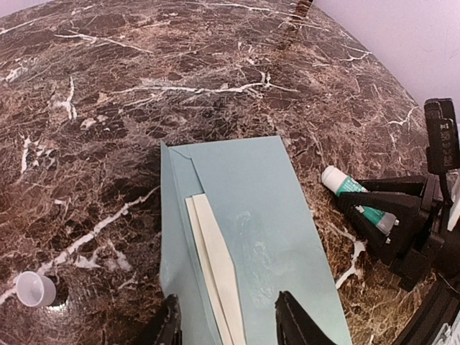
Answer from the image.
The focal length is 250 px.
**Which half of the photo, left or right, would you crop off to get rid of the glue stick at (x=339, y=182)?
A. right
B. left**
A.

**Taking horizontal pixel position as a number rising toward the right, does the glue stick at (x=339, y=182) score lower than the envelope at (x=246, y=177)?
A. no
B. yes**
A.

